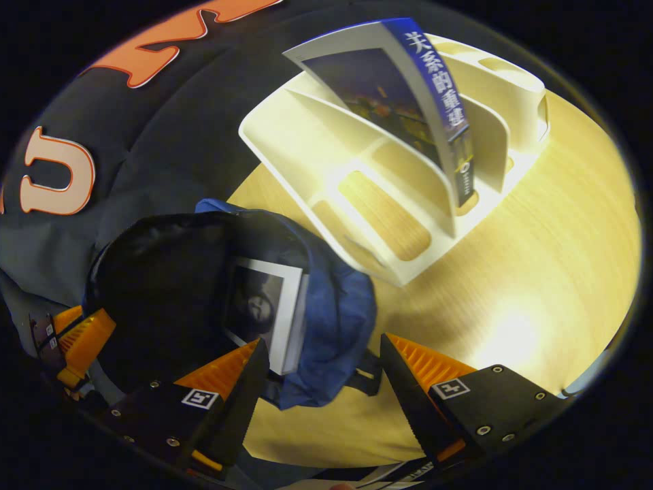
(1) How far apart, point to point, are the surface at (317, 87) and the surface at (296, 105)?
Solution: approx. 40mm
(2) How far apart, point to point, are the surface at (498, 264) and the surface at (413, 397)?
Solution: approx. 206mm
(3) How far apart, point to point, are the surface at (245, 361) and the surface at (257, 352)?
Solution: approx. 16mm
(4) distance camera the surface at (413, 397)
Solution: approx. 71mm
